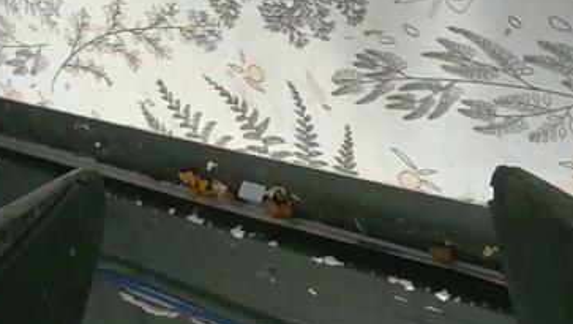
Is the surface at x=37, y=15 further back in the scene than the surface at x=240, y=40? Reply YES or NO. YES
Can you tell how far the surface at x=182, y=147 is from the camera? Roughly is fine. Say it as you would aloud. three hundred forty-two millimetres
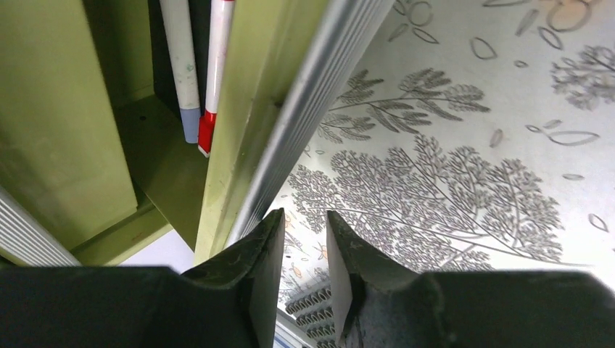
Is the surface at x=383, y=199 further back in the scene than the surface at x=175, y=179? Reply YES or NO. NO
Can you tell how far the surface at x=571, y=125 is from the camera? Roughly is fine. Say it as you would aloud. ninety-four millimetres
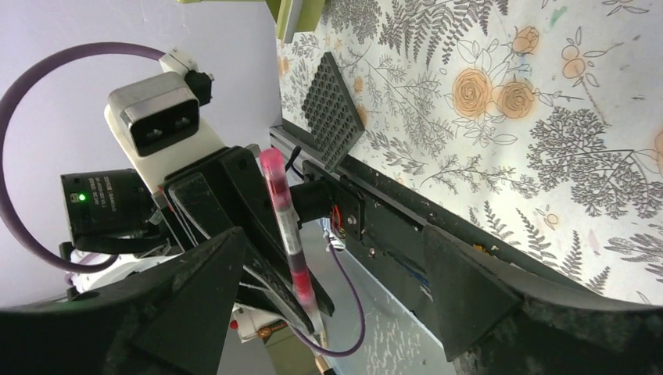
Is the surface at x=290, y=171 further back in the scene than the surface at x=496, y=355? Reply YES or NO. YES
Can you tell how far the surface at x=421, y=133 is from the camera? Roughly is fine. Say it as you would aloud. three hundred forty-three millimetres
